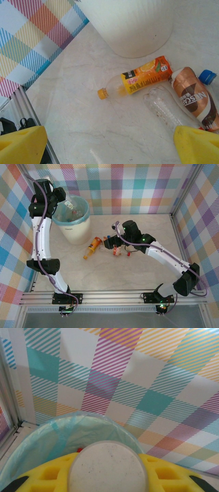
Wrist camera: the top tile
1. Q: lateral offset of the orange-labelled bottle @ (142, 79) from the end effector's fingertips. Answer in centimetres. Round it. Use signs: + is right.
8
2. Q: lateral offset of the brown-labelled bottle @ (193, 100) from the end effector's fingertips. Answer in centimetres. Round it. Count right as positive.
17
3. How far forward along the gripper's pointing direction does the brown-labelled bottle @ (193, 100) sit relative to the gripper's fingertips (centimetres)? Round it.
16
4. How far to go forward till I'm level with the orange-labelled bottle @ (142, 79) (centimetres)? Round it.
24
